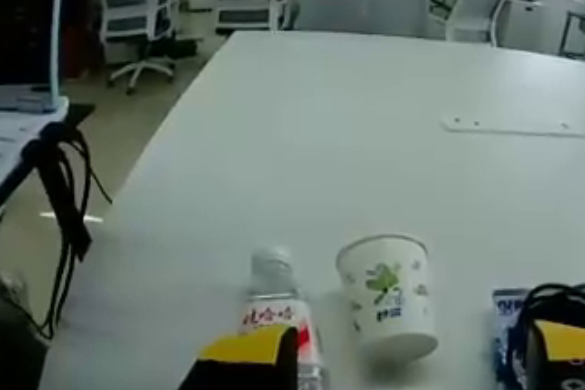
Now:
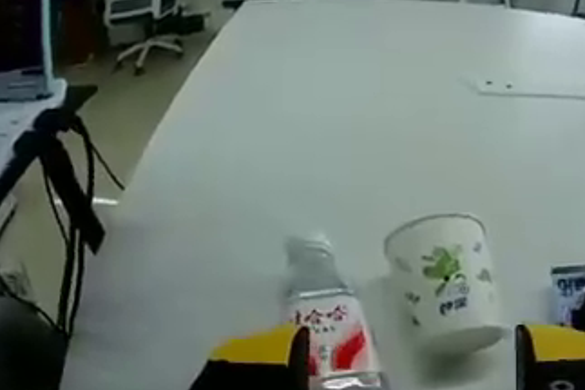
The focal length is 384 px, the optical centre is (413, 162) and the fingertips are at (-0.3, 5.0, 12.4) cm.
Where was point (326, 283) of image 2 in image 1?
[281, 289]
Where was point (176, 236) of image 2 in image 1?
[156, 247]
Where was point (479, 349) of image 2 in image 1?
[417, 357]
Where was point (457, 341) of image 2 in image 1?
[393, 347]
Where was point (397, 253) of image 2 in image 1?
[347, 268]
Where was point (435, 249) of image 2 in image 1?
[378, 265]
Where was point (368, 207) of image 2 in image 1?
[330, 225]
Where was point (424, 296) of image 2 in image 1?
[365, 305]
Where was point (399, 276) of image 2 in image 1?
[347, 288]
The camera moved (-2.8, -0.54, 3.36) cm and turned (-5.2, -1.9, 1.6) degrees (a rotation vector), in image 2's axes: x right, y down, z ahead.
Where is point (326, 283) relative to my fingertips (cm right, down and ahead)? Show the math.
In image 1: (281, 289)
Lens distortion: too large to triangulate
Depth ~ 21.4 cm
Right of the camera ~ -5.1 cm
Down from the camera ~ 7.2 cm
From the fingertips = (right, down, depth) - fingertips = (-5.1, 7.2, 21.4) - (-0.3, 5.0, 12.4) = (-4.8, 2.2, 9.0) cm
Between the fingers? no
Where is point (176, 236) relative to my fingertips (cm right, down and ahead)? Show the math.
In image 1: (156, 247)
Lens distortion: too large to triangulate
Depth ~ 28.0 cm
Right of the camera ~ -20.4 cm
Down from the camera ~ 6.4 cm
From the fingertips = (right, down, depth) - fingertips = (-20.4, 6.4, 28.0) - (-0.3, 5.0, 12.4) = (-20.1, 1.4, 15.6) cm
Between the fingers? no
